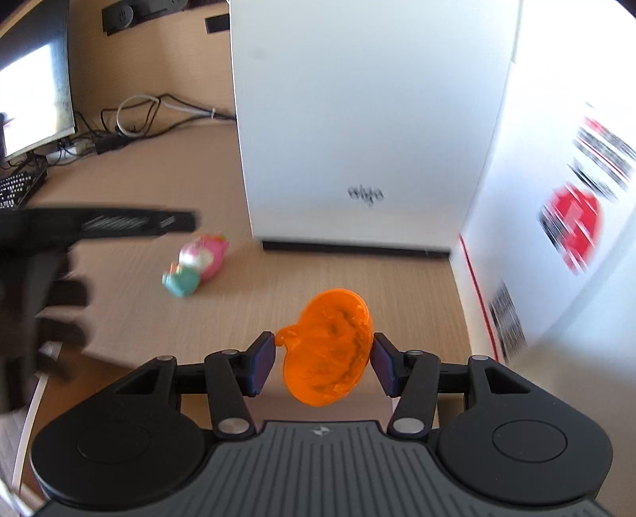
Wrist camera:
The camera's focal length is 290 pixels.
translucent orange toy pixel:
(330, 346)
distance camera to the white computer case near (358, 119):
7.6 inches
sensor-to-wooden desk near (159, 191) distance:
15.5 inches
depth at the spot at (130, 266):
11.2 inches
